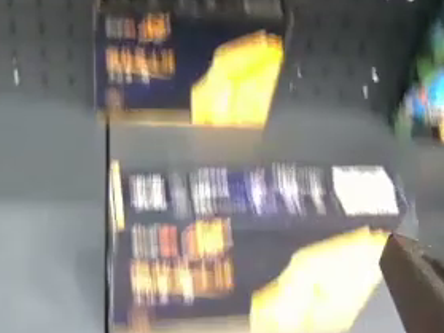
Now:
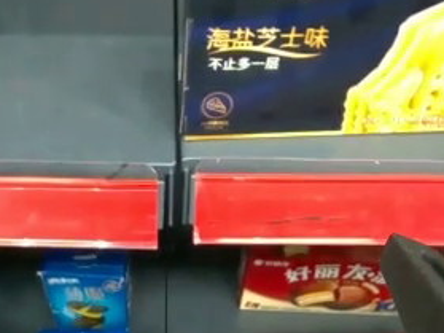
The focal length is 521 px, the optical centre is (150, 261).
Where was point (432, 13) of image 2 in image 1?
[316, 248]
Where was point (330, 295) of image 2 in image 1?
out of view
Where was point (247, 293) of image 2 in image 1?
out of view
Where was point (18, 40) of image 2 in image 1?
out of view
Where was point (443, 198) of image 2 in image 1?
out of view
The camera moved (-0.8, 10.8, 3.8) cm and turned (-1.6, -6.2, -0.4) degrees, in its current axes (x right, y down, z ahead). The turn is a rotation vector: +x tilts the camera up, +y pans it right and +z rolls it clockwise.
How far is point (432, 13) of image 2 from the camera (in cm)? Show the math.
Match in image 1: (316, 248)
Lens distortion: small
Corrected for the turn = (316, 248) rotated by (1.6, 6.2, 0.4) degrees = (381, 234)
Parallax in y = 234 - 13 = 221 px
Pixels from centre = 234 - 261 = -27 px
Depth = (focal length * move down - pixels from centre * move ahead) / parallax = (521 * 10.8 - (-27) * 3.8) / 221 = (5626.8 - (-102.6)) / 221 = 5729.4 / 221 = 25.9 cm
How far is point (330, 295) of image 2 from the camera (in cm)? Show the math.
Match in image 1: out of view, so can't triangulate
Depth: about 64.0 cm
